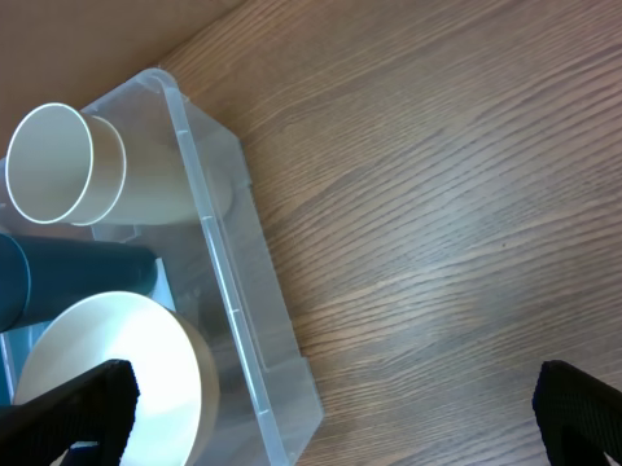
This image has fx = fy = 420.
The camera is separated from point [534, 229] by 14.8 inches.
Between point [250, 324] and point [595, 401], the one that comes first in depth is point [595, 401].
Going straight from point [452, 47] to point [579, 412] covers 16.2 inches.
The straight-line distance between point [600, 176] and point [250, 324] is 12.9 inches.
